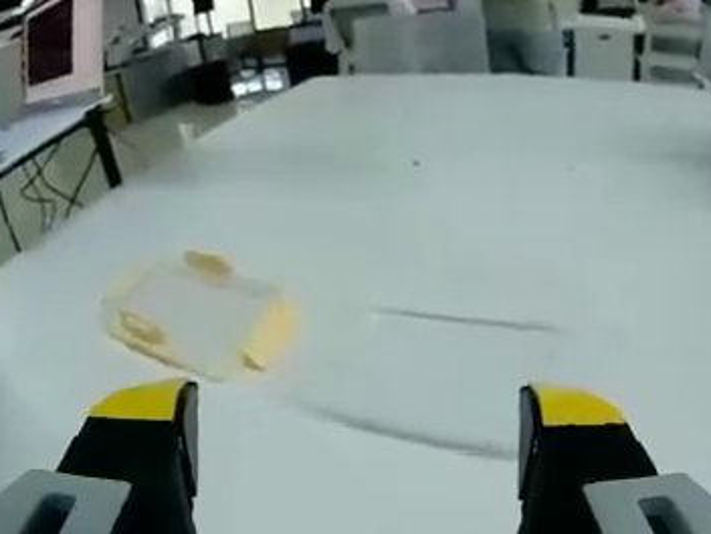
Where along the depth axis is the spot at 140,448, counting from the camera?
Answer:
3.1 inches
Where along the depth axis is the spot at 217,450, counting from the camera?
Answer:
9.9 inches
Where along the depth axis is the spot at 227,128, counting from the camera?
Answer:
34.2 inches
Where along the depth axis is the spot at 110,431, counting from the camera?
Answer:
3.2 inches
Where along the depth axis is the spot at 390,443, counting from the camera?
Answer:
9.7 inches
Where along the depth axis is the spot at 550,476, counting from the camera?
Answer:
2.9 inches
